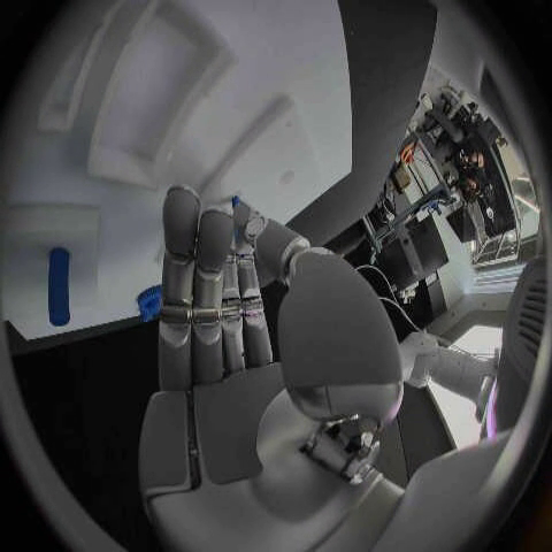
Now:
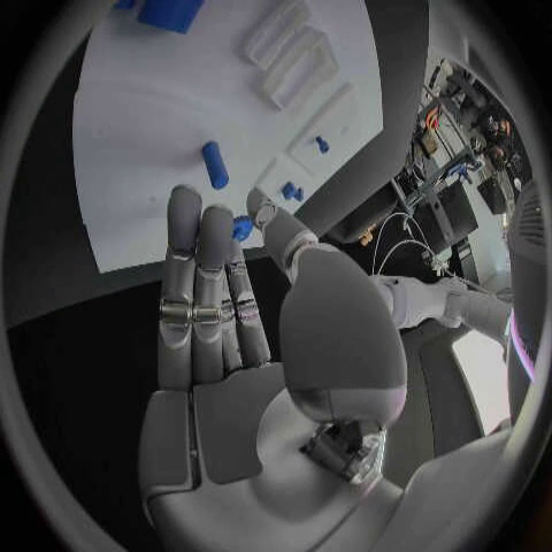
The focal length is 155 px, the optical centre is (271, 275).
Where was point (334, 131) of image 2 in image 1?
[268, 179]
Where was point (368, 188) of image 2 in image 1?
[333, 229]
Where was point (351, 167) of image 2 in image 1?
[308, 214]
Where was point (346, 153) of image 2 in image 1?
[297, 202]
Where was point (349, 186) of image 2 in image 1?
[308, 232]
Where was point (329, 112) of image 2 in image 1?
[250, 150]
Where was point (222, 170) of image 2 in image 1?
[60, 303]
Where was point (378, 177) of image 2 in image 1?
[345, 219]
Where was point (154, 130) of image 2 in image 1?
out of view
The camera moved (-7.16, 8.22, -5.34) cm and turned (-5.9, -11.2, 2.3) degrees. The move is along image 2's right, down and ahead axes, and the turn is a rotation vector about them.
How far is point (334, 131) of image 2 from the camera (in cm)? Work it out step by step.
In image 1: (268, 179)
Lens distortion: too large to triangulate
Depth by eye ≈ 17.5 cm
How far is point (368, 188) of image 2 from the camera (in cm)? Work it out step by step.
In image 1: (333, 229)
Lens distortion: too large to triangulate
Depth by eye ≈ 48.6 cm
